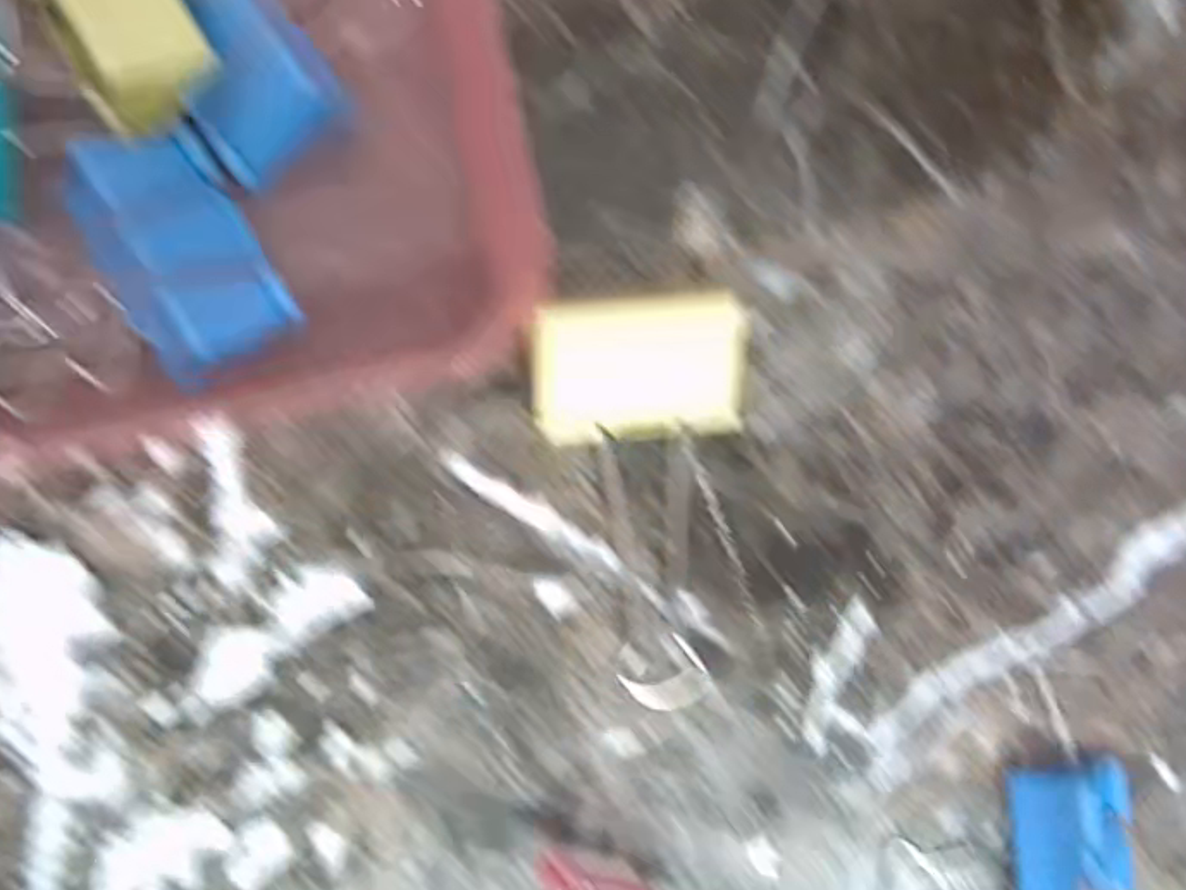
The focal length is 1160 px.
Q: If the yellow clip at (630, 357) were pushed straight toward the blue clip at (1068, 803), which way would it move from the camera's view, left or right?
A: Right
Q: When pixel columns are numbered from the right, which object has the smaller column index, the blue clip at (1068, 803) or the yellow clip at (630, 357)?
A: The blue clip
